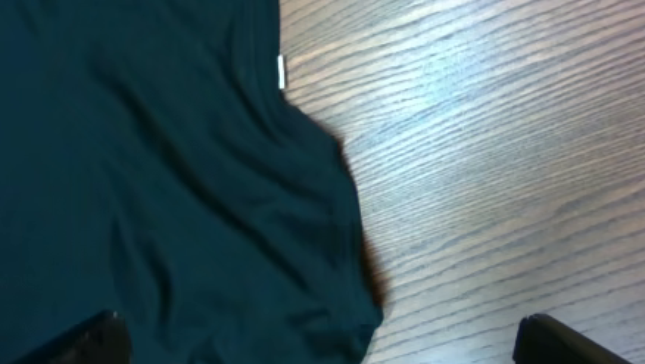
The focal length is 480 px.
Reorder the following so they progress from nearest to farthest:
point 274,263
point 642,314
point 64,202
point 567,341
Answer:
1. point 567,341
2. point 642,314
3. point 274,263
4. point 64,202

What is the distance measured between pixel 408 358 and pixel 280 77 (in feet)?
0.770

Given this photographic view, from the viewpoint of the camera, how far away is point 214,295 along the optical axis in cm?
40.7

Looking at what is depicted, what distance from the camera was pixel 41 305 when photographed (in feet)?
1.547

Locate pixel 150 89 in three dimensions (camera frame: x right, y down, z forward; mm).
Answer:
(-147, -80, 406)

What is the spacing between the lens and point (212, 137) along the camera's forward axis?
0.392m

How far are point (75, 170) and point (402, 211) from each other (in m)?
0.303

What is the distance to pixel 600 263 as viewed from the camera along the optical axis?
31.5cm

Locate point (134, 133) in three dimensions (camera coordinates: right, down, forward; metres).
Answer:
(-0.164, -0.043, 0.416)

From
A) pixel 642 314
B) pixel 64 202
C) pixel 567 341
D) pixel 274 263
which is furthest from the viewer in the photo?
pixel 64 202

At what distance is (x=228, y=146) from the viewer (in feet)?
1.274

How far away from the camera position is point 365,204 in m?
0.360

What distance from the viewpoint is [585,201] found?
12.34 inches

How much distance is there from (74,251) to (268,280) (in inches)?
7.93

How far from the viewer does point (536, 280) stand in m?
0.328

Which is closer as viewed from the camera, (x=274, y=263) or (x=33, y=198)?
(x=274, y=263)

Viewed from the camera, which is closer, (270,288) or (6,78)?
(270,288)

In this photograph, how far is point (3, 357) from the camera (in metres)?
0.496

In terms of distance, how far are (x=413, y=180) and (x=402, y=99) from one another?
5.9 centimetres

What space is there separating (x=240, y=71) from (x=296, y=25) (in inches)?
2.28

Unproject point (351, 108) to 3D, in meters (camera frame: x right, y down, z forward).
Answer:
(0.021, -0.055, 0.356)

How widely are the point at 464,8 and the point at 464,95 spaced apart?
2.34 inches

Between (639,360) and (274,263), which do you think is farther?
(274,263)
